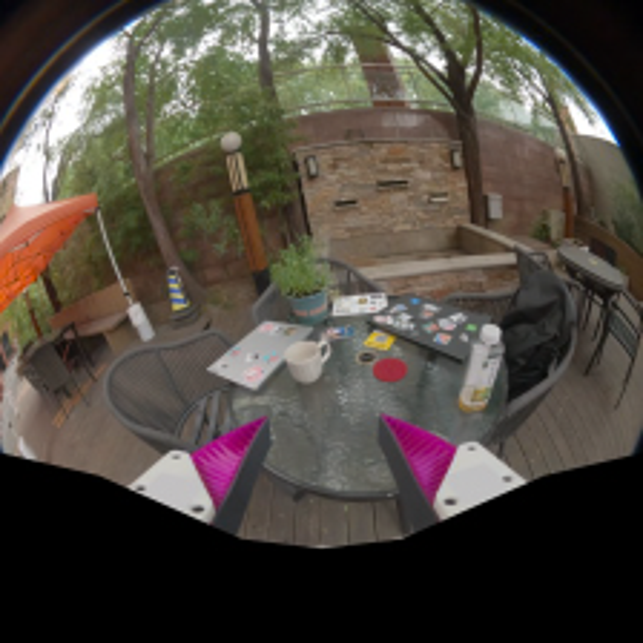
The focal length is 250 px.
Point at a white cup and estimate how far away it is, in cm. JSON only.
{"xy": [305, 365], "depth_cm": 58.8}
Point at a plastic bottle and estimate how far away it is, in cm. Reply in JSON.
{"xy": [486, 357], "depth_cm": 38.7}
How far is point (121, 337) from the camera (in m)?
2.436
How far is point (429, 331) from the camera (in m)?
0.697
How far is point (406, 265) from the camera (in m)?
2.079
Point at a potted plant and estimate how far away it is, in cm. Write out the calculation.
Pixel: (297, 274)
Opposite edges: (286, 250), (326, 316)
Span in the image = √((326 − 286)² + (316 − 250)²) = 77 px
Physical span ≈ 27.1 cm
Distance = focal length × physical span ÷ span in the image = 250 × 27.1 ÷ 77 = 88.0 cm
